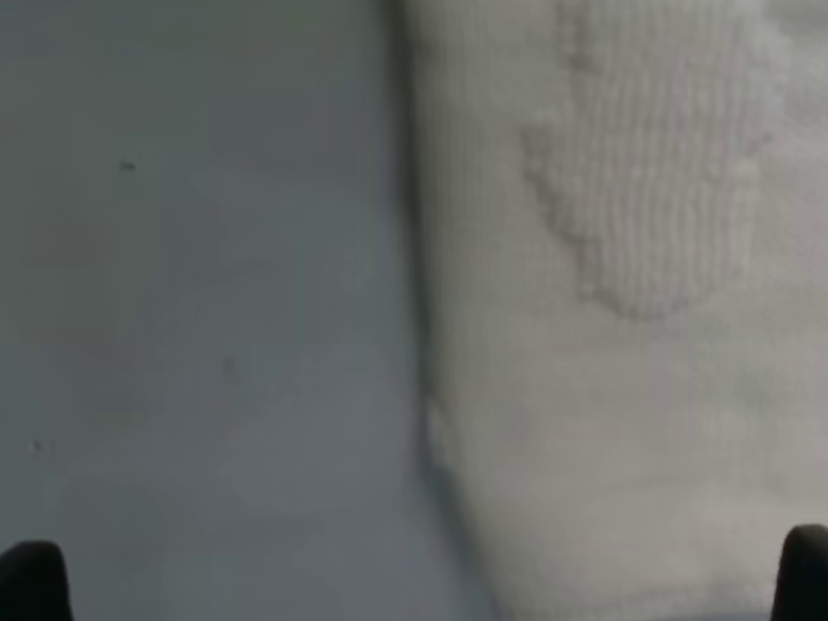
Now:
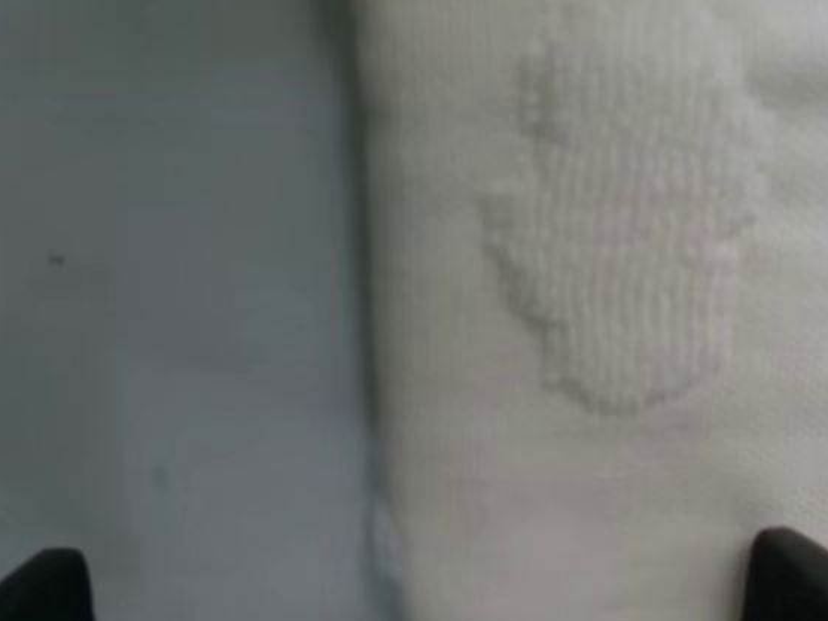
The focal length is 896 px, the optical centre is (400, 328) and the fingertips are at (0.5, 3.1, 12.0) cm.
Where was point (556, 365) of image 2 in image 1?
[591, 278]
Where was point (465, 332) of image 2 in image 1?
[508, 250]
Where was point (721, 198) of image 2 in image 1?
[742, 119]
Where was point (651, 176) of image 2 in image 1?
[678, 101]
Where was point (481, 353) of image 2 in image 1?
[523, 268]
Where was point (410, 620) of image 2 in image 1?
[460, 503]
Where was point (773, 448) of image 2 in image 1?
[786, 345]
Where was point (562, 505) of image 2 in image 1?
[594, 400]
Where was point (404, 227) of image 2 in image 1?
[451, 154]
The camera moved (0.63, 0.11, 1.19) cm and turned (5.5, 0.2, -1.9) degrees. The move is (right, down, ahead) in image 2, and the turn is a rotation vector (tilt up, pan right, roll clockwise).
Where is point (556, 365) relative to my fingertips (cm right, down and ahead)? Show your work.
Same point in image 1: (591, 278)
Lens distortion: small
Corrected for the turn = (591, 278) rotated by (-5.5, -0.2, 1.9) degrees = (588, 370)
Disparity in x = 588 − 556 = 32 px
Pixels from centre = 588 − 400 = 188 px
Depth = (focal length × move right − pixels from centre × move ahead) ÷ disparity = (896 × 0.63 − 188 × 1.19) ÷ 32 = (564.48 − 223.72) ÷ 32 = 340.76 ÷ 32 = 10.6 cm
Right of the camera = (x − centre x) × depth ÷ focal length = (556 − 400) × 10.6 ÷ 896 = 1.8 cm
Down from the camera = (y − centre y) × depth ÷ focal length = (365 − 328) × 10.6 ÷ 896 = 0.4 cm
From the fingertips = (right, down, depth) − fingertips = (1.8, 0.4, 10.6) − (0.5, 3.1, 12.0) = (1.3, -2.7, -1.4) cm
Would closing now pinch that exact spot? no
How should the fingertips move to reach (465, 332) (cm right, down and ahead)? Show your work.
Same point in image 1: (508, 250)
Lens distortion: small
Corrected for the turn = (508, 250) rotated by (-5.5, -0.2, 1.9) degrees = (506, 340)
Disparity in x = 506 − 465 = 41 px
Pixels from centre = 506 − 400 = 106 px
Depth = (focal length × move right − pixels from centre × move ahead) ÷ disparity = (896 × 0.63 − 106 × 1.19) ÷ 41 = (564.48 − 126.14) ÷ 41 = 438.34 ÷ 41 = 10.7 cm
Right of the camera = (x − centre x) × depth ÷ focal length = (465 − 400) × 10.7 ÷ 896 = 0.8 cm
Down from the camera = (y − centre y) × depth ÷ focal length = (332 − 328) × 10.7 ÷ 896 = 0.0 cm
From the fingertips = (right, down, depth) − fingertips = (0.8, 0.0, 10.7) − (0.5, 3.1, 12.0) = (0.3, -3.1, -1.3) cm
Would closing now pinch that exact spot? no
